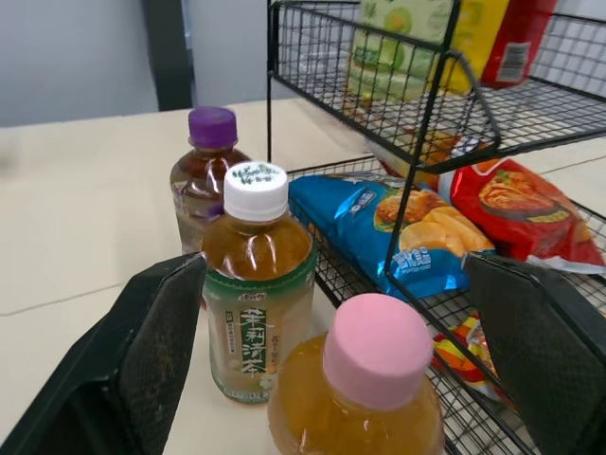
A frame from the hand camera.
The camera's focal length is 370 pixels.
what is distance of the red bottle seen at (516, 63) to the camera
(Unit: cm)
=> 30.3
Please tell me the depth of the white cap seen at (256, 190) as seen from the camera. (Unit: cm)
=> 16.1
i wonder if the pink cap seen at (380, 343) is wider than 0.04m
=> No
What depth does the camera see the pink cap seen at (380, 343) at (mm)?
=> 103
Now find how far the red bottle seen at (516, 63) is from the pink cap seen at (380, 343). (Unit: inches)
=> 11.9
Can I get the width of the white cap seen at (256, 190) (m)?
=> 0.029
